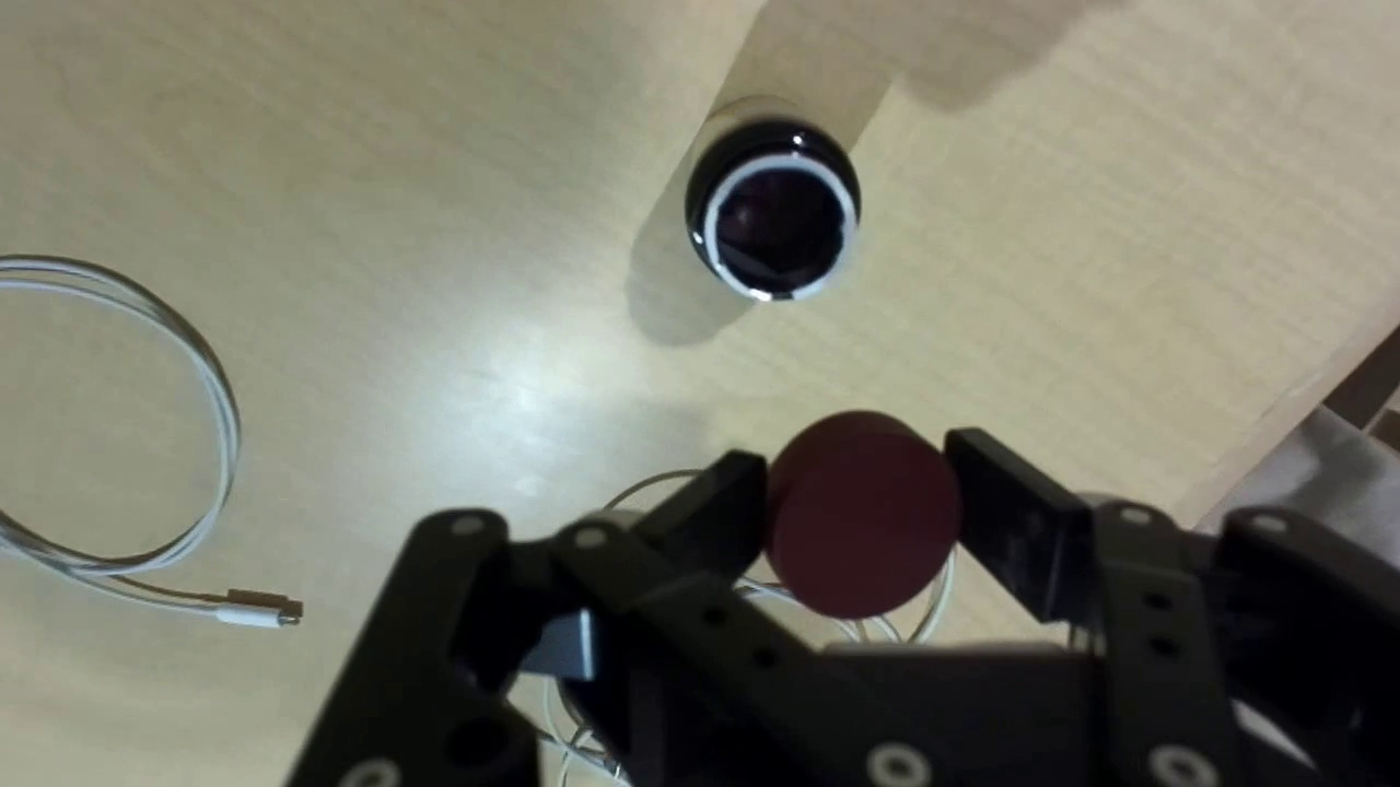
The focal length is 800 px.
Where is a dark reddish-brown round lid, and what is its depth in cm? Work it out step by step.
Location: (861, 516)
Edge pixels: (860, 619), (867, 414)
Apparent size = sqrt((867 - 860)^2 + (619 - 414)^2) = 205 px
Physical size: about 4.1 cm
Distance = focal length * physical size / apparent size = 800 * 4.1 / 205 = 16.0 cm
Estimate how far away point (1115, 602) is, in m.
0.095
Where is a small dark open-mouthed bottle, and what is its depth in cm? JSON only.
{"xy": [774, 212], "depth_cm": 19.6}
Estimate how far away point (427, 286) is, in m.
0.292
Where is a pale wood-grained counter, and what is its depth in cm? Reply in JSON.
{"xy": [438, 208], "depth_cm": 28.0}
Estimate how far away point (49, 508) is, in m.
0.333
